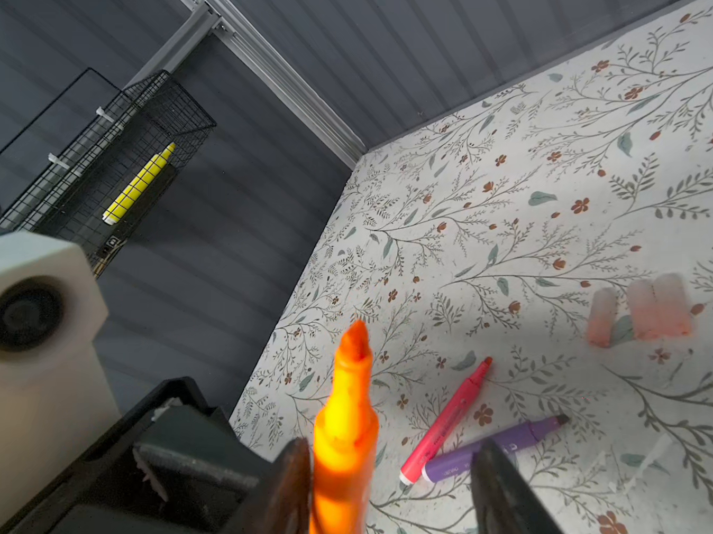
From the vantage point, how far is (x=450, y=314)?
14.53 inches

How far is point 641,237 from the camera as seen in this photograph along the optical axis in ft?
0.85

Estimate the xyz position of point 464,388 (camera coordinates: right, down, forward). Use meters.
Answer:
(0.093, 0.097, 0.299)

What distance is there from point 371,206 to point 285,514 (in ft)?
1.91

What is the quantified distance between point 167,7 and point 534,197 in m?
0.69

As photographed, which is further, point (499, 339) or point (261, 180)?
point (261, 180)

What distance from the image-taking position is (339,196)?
0.83m

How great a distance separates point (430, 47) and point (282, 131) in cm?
34.4

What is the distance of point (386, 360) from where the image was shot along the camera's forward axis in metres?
0.41

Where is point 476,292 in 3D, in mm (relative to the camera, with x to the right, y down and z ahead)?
(125, 25, 357)

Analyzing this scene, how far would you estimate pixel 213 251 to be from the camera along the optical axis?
66.8cm

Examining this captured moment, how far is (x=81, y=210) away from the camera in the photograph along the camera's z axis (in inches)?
21.88

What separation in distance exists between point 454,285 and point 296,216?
461mm

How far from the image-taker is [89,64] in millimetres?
577

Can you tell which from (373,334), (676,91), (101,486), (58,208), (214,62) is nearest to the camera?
(101,486)

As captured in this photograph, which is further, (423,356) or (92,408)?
(423,356)

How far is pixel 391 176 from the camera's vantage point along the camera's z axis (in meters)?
0.64

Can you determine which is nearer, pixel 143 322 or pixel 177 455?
pixel 177 455

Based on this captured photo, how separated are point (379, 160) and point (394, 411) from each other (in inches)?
19.27

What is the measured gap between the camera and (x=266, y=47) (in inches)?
27.93

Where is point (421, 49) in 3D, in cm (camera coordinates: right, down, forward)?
(10.9, -33.8, 57.0)

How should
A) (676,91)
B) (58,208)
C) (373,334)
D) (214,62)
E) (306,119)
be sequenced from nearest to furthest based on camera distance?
(676,91) < (373,334) < (58,208) < (214,62) < (306,119)

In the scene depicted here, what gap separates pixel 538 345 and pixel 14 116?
27.87 inches
